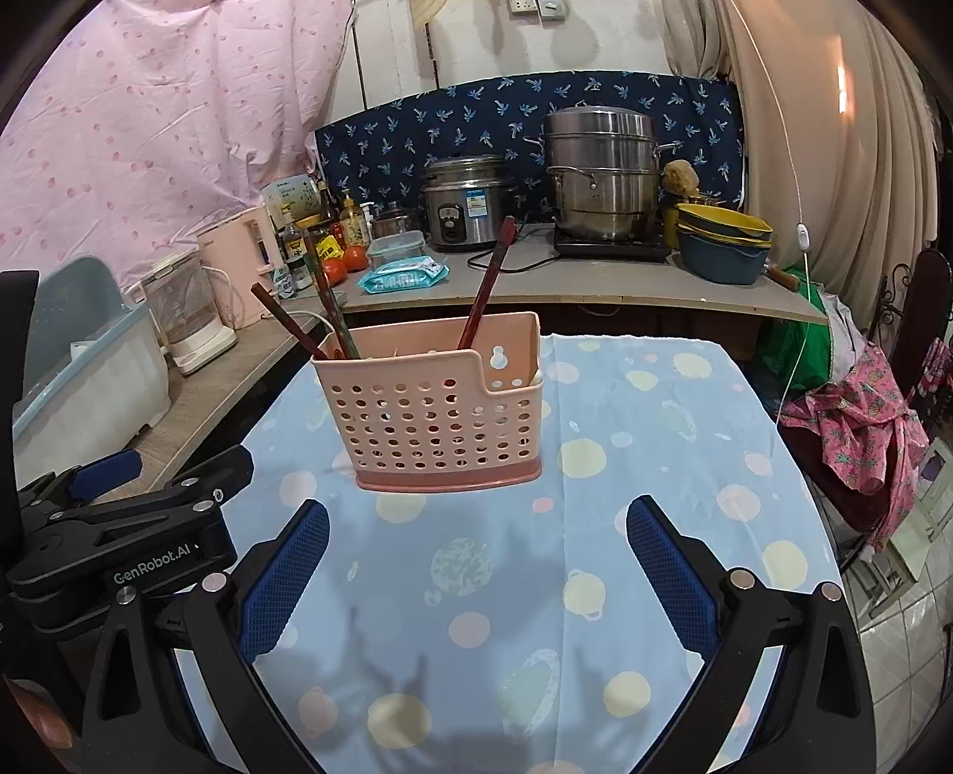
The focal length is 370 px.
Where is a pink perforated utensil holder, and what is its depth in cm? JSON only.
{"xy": [428, 415], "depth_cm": 29.7}
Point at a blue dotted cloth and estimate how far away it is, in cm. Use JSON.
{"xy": [494, 630], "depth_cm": 23.2}
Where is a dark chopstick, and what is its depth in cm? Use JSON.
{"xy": [259, 291], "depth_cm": 22.7}
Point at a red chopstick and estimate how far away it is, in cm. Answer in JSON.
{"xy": [481, 307], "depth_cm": 29.3}
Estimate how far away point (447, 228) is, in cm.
88.0
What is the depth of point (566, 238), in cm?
79.6
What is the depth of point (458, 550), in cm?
28.9
